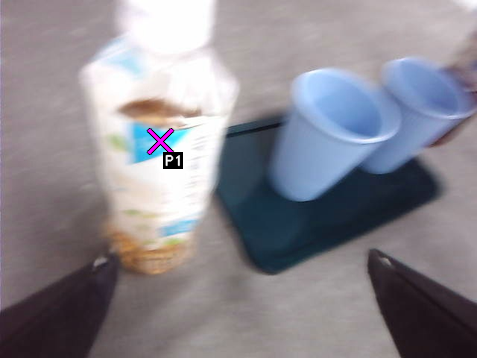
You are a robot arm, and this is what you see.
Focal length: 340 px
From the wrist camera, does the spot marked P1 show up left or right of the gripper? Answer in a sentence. To reach the spot marked P1, the hand has to go left.
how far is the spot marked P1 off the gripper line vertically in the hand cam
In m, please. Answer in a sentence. Relative to where the jaws point in the wrist view, the spot marked P1 is 0.038 m up.
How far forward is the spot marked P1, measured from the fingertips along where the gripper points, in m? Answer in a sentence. Ignoring sideways offset, the spot marked P1 is ahead of the fingertips along the tool axis by 0.027 m.
